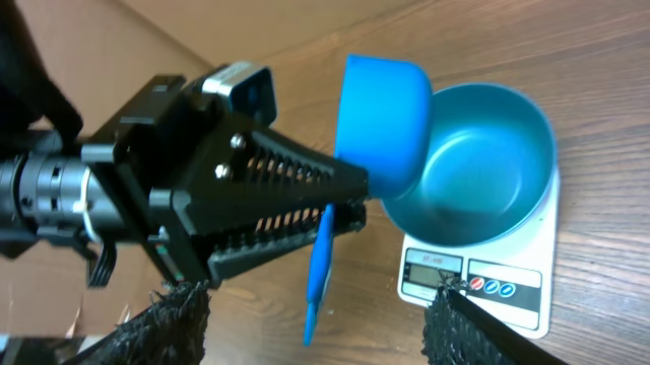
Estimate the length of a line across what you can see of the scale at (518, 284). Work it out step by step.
Real span ≈ 15.2 cm
Opposite edges: (404, 243), (553, 254)
Apparent span = √((553 - 404)² + (254 - 243)²) = 149 px
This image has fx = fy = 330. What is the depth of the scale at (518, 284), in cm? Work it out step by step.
Distance = focal length × real span / apparent span = 330 × 15.2 / 149 = 33.7 cm
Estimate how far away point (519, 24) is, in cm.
43.0
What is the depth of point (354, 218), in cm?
16.3
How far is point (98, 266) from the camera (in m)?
0.16
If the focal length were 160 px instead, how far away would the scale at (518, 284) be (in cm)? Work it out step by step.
Distance = focal length × real span / apparent span = 160 × 15.2 / 149 = 16.3 cm
